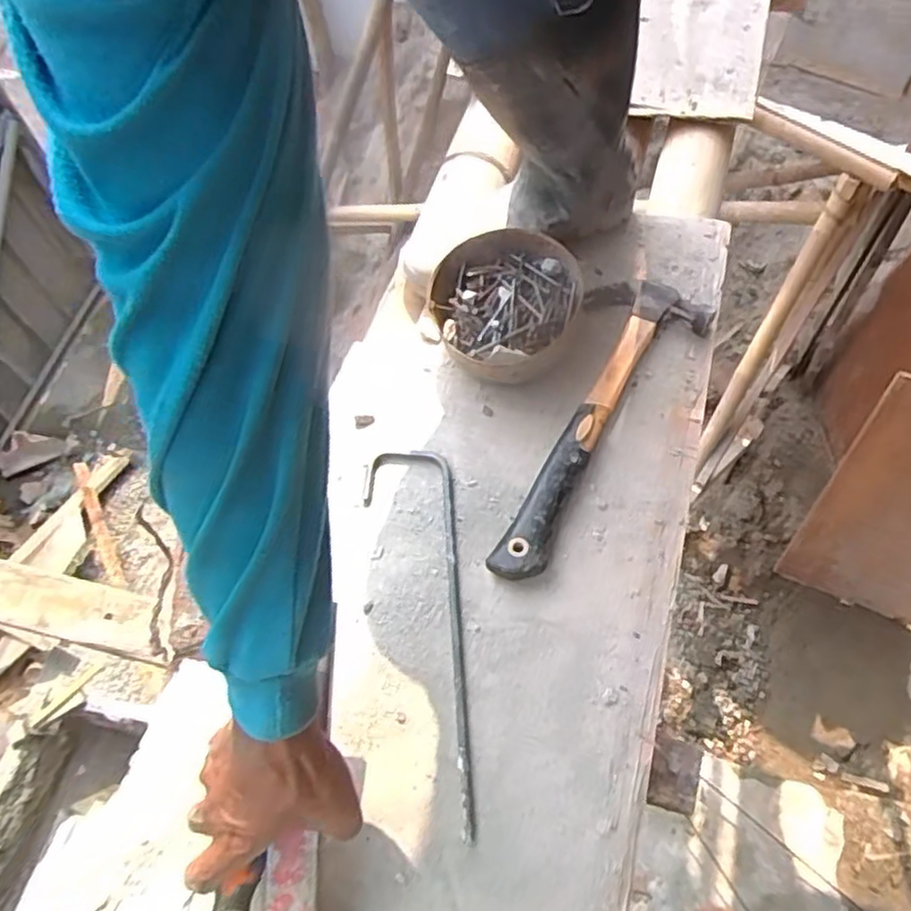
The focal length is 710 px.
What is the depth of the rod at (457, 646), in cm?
58.1
